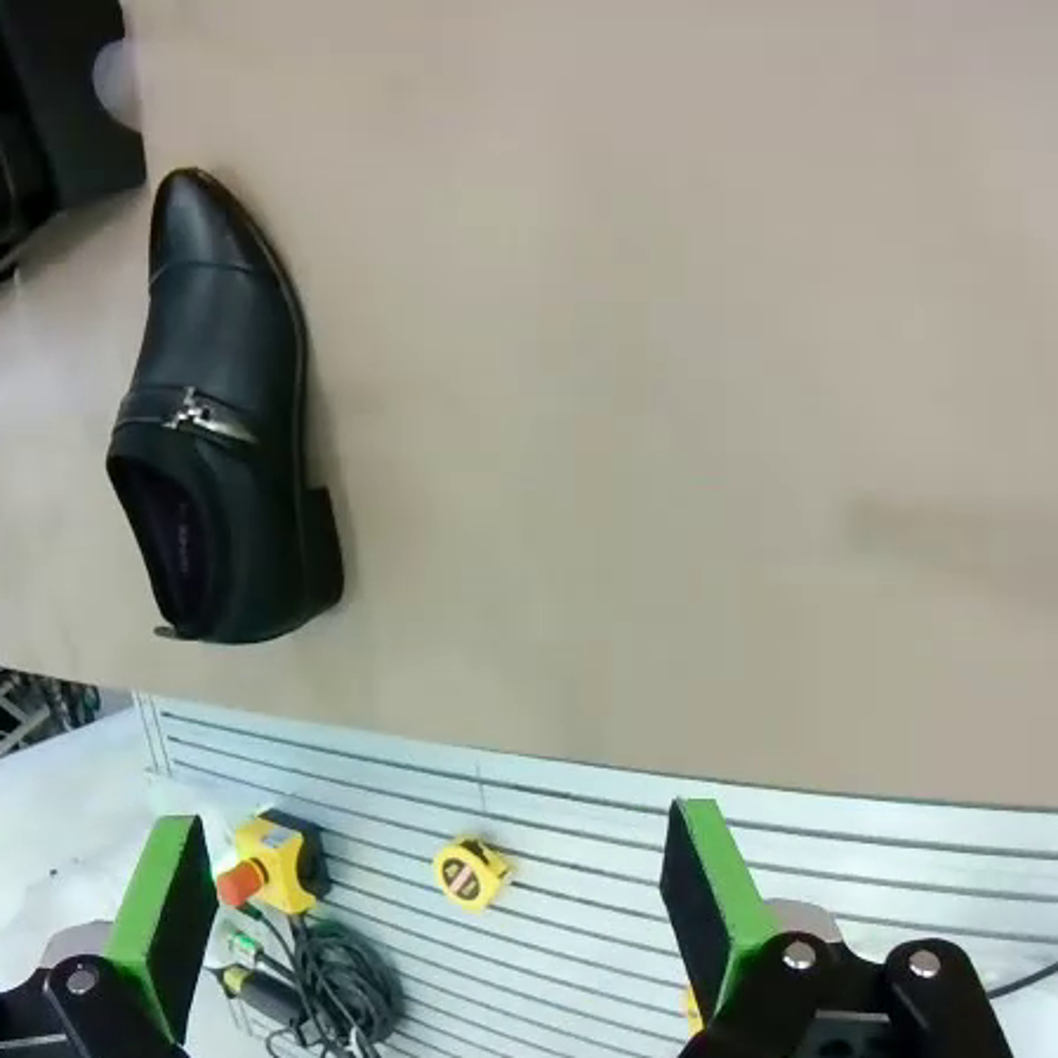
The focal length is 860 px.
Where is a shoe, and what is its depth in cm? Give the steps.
Location: (232, 531)
Edge pixels: (116, 422), (305, 392)
Size in the image = sqrt((305 - 116)**2 + (422 - 392)**2) = 191 px
Real size ~ 10.2 cm
Distance from the camera = focal length * real size / size in the image = 860 * 10.2 / 191 = 45.9 cm
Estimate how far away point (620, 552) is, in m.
0.368
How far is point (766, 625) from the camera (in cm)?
33.3
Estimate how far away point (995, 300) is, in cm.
24.0
